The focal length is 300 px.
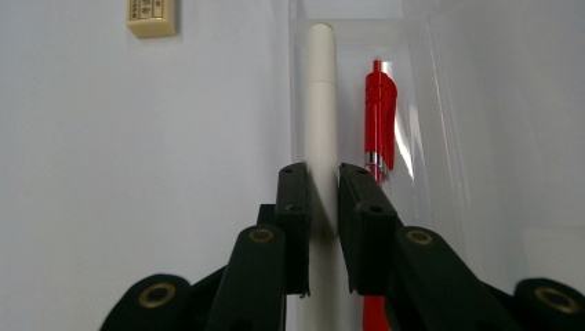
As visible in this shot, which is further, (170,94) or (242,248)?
(170,94)

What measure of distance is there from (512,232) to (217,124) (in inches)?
6.23

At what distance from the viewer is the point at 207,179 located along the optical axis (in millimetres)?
152

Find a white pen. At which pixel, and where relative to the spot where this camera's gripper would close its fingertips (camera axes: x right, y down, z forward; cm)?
[320, 102], offset (0.0, -2.6, -1.8)

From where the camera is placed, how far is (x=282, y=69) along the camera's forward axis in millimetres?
166

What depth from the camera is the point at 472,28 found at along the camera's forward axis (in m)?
0.173

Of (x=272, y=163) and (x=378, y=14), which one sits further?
(x=378, y=14)

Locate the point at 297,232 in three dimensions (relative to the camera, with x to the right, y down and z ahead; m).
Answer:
(0.001, 0.016, 0.070)

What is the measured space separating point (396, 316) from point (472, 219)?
0.107m

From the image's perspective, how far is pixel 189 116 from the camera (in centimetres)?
16.0

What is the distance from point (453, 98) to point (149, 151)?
0.164 metres

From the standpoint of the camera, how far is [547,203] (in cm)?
15.0

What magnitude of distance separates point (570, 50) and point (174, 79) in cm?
22.4

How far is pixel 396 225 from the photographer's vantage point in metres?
0.069

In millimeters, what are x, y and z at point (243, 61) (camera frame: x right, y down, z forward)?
(-27, -58, 167)

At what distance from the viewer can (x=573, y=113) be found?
0.528 ft

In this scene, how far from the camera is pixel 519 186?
152 millimetres

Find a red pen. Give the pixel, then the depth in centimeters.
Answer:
(378,111), 14.9 centimeters

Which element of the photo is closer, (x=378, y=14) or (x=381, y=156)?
(x=381, y=156)
